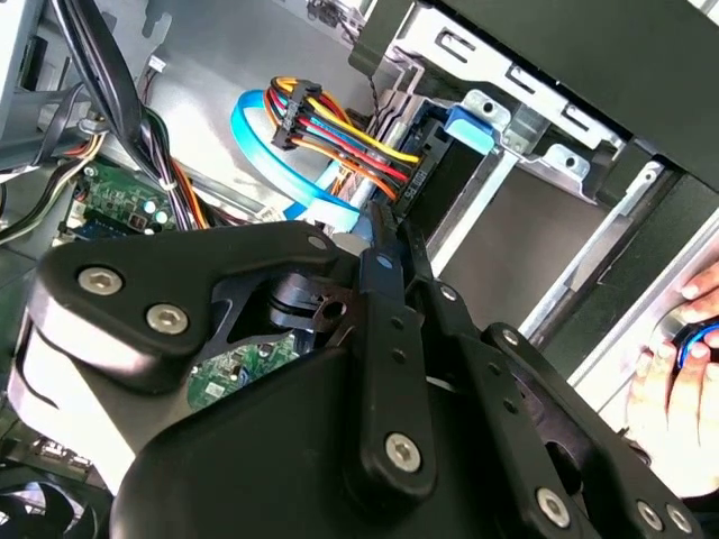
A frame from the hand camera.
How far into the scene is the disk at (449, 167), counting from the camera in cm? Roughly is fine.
About 16 centimetres.
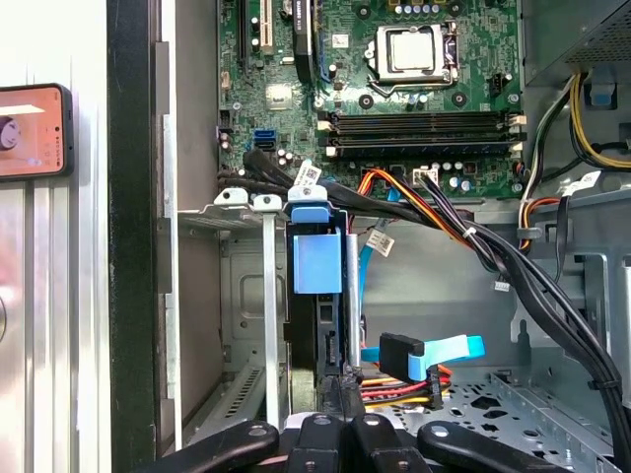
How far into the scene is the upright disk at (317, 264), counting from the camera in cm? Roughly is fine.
About 17 centimetres.
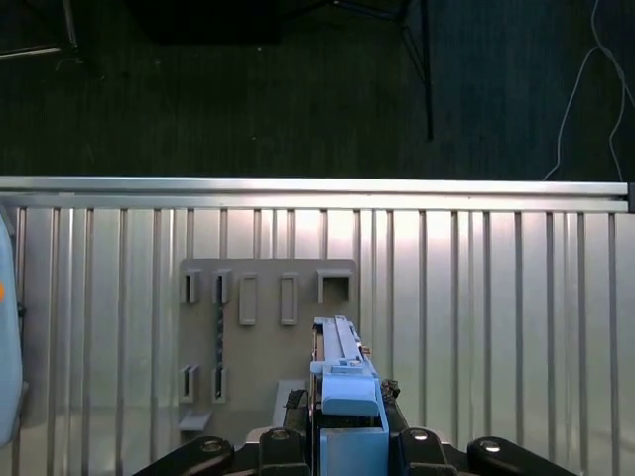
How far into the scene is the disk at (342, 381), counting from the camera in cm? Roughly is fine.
About 13 centimetres.
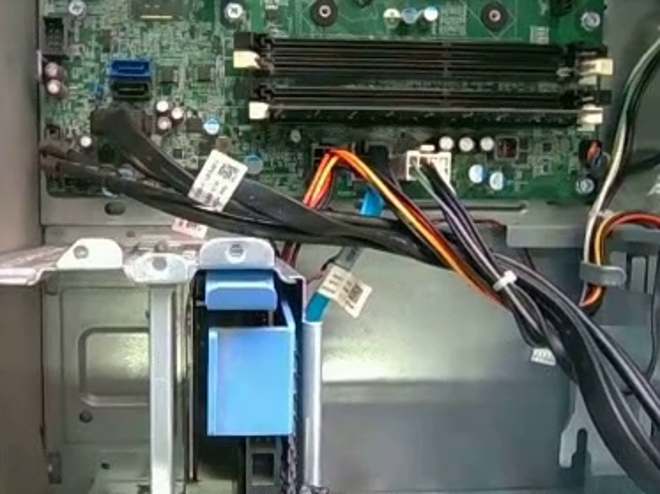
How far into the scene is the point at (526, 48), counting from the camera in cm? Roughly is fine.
About 31 centimetres.
